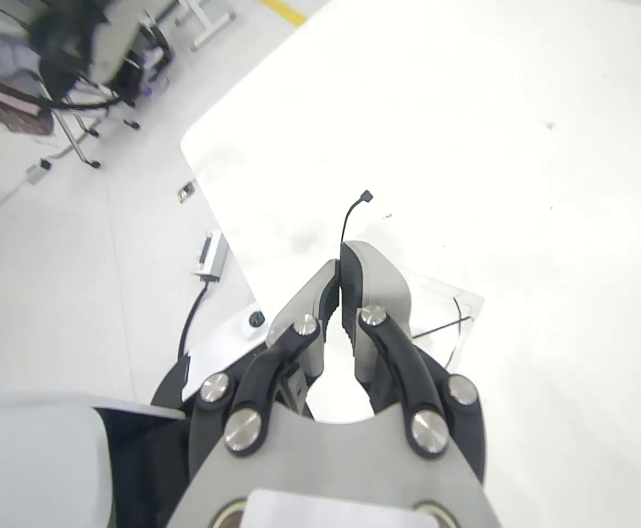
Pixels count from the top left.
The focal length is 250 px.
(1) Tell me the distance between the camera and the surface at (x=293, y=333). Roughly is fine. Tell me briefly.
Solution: Somewhere near 0.08 metres.
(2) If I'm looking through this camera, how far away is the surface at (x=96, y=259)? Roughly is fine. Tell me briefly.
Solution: 1.84 metres.
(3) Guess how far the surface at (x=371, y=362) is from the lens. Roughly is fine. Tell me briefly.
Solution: 0.08 metres, roughly.
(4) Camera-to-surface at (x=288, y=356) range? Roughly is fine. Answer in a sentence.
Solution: It's roughly 0.08 metres from the lens.
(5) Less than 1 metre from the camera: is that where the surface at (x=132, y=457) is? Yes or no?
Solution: yes
